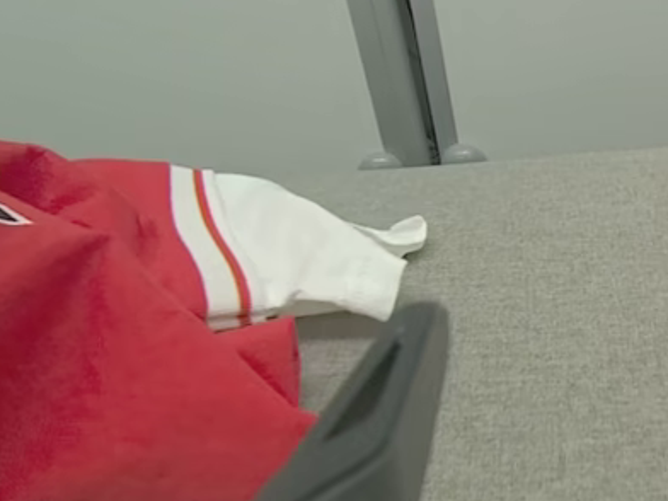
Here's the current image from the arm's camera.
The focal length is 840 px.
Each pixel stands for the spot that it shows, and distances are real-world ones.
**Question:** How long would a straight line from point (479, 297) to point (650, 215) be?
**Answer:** 8.6 cm

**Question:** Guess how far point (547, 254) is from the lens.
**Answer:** 31.1 cm

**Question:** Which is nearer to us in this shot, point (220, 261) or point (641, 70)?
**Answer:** point (220, 261)

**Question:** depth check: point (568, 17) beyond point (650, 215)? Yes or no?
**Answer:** yes

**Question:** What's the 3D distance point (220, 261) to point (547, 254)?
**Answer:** 11.3 cm

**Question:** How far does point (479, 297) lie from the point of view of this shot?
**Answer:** 29.6 cm

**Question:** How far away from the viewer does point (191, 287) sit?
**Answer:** 28.5 cm

